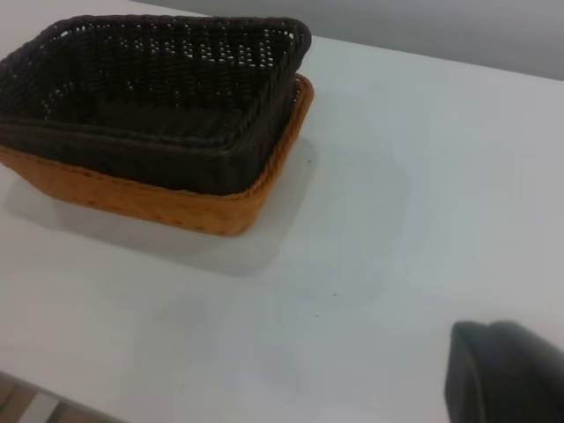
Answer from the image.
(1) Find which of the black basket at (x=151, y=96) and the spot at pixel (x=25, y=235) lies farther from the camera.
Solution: The black basket at (x=151, y=96)
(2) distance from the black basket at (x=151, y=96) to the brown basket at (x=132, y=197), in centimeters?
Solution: 20.9 centimeters
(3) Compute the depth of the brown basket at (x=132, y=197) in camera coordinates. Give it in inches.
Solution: 19.9 inches
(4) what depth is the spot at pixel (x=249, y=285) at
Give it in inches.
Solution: 19.8 inches
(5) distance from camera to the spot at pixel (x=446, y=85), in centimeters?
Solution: 69.4 centimeters
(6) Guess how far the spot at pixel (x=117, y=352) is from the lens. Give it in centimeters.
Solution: 46.6 centimeters
